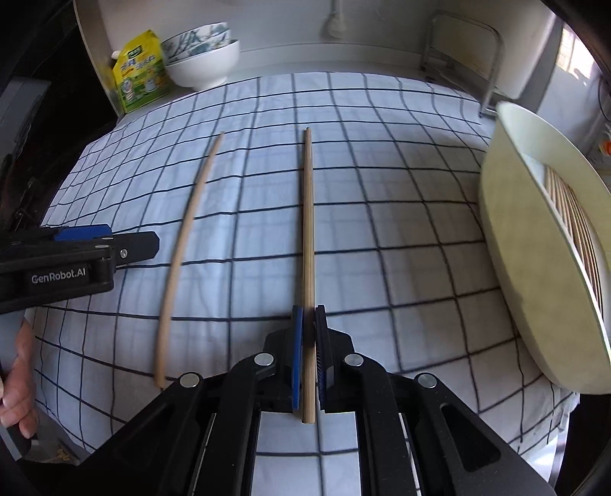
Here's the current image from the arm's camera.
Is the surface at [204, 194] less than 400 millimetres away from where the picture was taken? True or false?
True

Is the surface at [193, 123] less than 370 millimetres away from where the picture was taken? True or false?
True

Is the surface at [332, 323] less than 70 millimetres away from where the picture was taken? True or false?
False

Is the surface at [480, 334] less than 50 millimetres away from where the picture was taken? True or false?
False

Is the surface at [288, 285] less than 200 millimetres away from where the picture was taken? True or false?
True

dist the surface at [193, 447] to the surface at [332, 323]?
~96 millimetres

